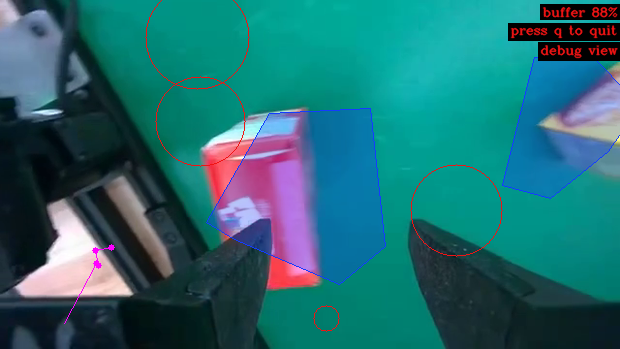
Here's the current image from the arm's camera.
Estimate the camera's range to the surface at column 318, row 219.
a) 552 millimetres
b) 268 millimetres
b)
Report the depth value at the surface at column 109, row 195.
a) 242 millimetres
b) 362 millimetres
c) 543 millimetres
a)
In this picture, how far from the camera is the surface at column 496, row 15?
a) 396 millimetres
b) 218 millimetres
b)
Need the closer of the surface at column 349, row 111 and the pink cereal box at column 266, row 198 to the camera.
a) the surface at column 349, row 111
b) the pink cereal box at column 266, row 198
b)
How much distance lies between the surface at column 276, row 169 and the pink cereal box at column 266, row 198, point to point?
13 millimetres
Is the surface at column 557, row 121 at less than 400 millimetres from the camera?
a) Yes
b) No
a)
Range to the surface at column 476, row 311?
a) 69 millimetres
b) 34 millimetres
a)
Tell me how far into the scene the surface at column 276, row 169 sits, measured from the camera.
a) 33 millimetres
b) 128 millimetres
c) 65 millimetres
b)
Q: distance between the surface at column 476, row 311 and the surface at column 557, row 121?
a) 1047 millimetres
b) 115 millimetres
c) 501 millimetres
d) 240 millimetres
d)
